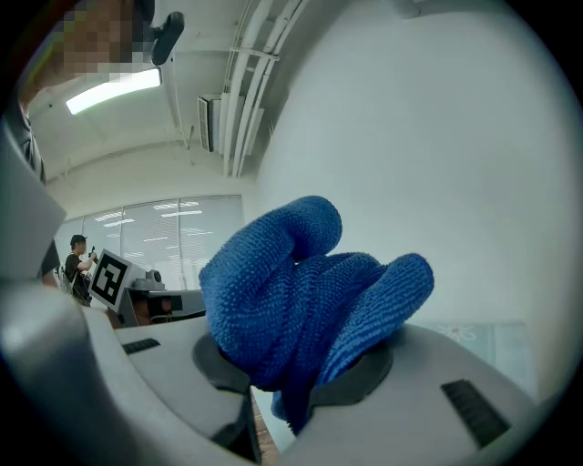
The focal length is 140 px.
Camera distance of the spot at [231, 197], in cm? 233.7
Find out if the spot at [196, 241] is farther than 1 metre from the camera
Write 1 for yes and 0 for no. 1
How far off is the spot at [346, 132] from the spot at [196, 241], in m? 2.388
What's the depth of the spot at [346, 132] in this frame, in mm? 601
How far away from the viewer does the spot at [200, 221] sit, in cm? 204.4
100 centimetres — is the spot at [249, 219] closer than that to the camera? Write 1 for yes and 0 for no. 0
